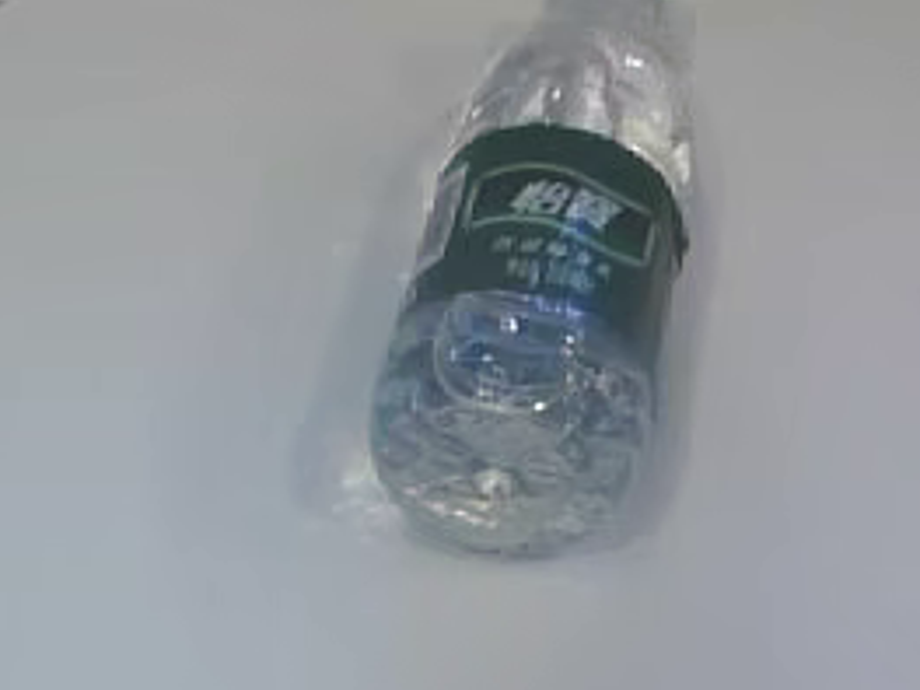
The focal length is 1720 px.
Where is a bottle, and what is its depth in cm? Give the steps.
Location: (512, 422)
Endpoints: (429, 223), (670, 297)
Apparent span = sqrt((670 - 429)^2 + (297 - 223)^2) = 252 px
Actual span ≈ 5.6 cm
Depth = focal length * actual span / apparent span = 1720 * 5.6 / 252 = 38.2 cm
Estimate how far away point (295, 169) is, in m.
0.473
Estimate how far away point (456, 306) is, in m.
0.367
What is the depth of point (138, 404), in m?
0.426
